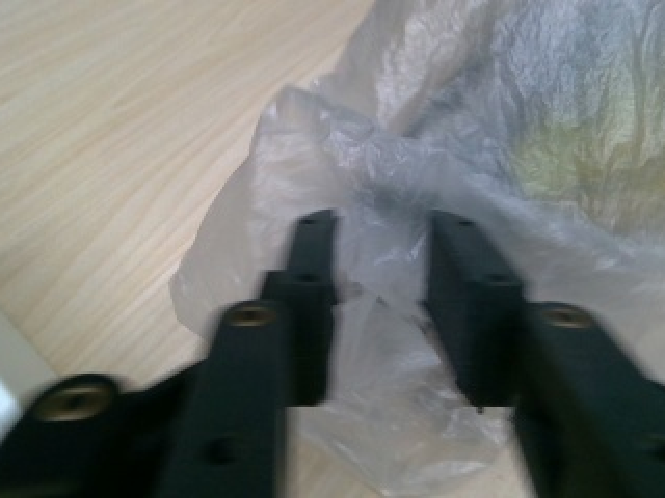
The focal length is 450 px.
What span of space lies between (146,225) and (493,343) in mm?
196

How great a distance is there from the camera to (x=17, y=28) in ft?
0.998

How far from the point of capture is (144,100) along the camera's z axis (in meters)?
0.270

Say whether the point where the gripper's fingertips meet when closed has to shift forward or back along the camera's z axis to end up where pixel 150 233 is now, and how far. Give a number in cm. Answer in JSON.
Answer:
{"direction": "forward", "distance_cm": 11.7}

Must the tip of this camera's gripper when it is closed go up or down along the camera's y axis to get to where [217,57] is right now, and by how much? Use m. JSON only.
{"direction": "up", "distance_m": 0.123}

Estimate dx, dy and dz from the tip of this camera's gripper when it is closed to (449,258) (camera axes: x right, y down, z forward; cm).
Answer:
(0.9, 0.0, -2.0)

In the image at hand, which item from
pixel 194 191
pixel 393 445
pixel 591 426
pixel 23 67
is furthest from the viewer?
pixel 23 67

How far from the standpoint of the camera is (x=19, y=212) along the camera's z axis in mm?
236

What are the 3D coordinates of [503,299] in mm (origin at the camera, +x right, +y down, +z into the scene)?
(31, 9, 79)

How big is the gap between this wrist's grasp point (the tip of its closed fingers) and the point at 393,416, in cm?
7.0

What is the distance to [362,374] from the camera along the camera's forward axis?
0.151 m

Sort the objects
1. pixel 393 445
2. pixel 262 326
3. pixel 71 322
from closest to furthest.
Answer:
pixel 262 326
pixel 393 445
pixel 71 322

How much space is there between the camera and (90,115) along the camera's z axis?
0.266m

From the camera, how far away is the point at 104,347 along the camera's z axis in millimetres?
201

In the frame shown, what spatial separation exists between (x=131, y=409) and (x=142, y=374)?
0.146m

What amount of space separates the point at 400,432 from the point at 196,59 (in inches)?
9.83

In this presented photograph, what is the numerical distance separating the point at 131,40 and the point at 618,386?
1.078 ft

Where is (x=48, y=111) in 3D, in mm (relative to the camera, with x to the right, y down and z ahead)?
(-165, -81, 269)

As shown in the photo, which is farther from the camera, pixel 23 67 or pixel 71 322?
pixel 23 67

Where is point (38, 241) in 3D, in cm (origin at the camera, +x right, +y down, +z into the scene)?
(-14.5, -0.4, 22.8)

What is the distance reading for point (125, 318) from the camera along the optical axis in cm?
20.7

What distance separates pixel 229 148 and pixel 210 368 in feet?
0.676

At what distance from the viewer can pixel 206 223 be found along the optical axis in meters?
0.211

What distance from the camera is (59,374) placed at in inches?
7.73

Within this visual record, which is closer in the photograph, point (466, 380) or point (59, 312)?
point (466, 380)

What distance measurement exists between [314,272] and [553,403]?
4.5cm
